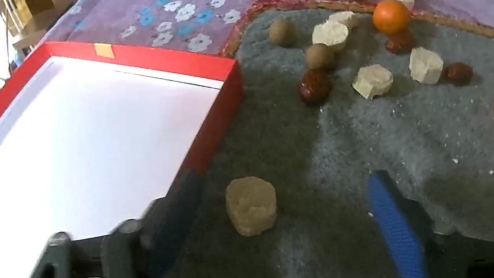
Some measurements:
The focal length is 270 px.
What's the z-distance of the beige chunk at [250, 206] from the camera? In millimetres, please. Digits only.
122

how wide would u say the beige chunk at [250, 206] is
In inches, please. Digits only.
1.0

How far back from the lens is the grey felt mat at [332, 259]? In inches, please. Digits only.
4.6

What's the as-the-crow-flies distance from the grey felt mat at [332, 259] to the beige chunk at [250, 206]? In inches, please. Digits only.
1.9

